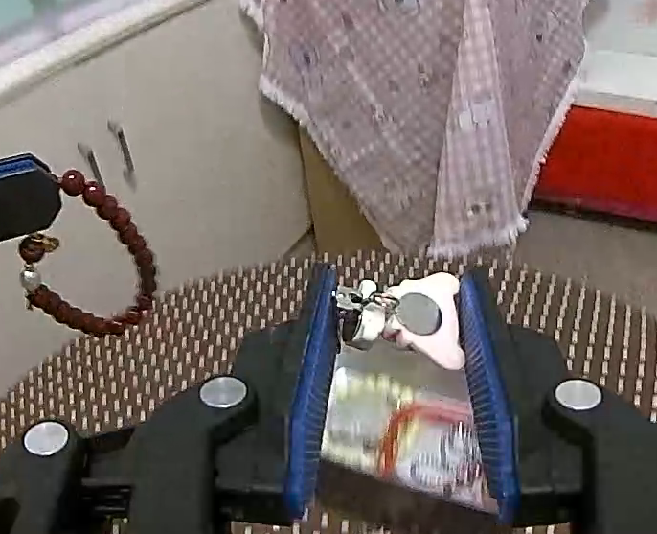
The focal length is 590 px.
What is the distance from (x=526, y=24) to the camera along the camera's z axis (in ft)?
3.549

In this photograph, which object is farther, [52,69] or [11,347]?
[11,347]

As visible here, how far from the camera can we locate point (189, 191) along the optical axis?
1.120 m

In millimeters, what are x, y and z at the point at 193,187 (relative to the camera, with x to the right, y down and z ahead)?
(-263, -147, 1127)

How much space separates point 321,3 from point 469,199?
1.541 ft

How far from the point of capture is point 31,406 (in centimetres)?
39.2

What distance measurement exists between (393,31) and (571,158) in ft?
2.127

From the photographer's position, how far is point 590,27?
1458mm

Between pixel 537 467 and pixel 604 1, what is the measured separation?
5.502ft

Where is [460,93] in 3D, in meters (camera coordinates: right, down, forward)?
(0.221, -0.289, 0.946)

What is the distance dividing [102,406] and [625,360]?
0.356m

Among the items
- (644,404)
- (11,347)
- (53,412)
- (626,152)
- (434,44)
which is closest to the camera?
(644,404)

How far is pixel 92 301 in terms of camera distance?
0.984 m

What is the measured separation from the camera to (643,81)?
1.297 m

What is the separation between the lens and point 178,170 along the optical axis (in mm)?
1080

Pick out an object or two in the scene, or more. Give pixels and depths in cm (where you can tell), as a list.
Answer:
- clear plastic bag [398, 442]
- pink charm [432, 322]: 13.1 cm

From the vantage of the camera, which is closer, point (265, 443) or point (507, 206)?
point (265, 443)

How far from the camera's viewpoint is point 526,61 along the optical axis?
1124 millimetres
